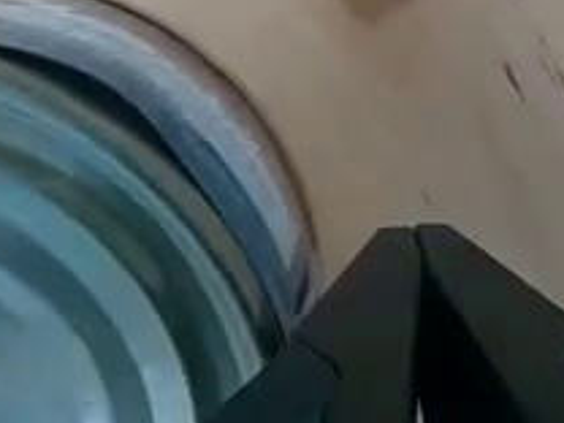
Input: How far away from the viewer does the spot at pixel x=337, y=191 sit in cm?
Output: 14.1 centimetres
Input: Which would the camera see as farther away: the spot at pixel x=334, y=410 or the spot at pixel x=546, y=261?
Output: the spot at pixel x=546, y=261
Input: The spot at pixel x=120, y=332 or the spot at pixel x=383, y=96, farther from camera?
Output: the spot at pixel x=383, y=96
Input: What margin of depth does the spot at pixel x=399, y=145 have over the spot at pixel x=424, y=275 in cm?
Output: 4.9 centimetres
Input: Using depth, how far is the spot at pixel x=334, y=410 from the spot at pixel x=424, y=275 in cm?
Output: 3.0 centimetres
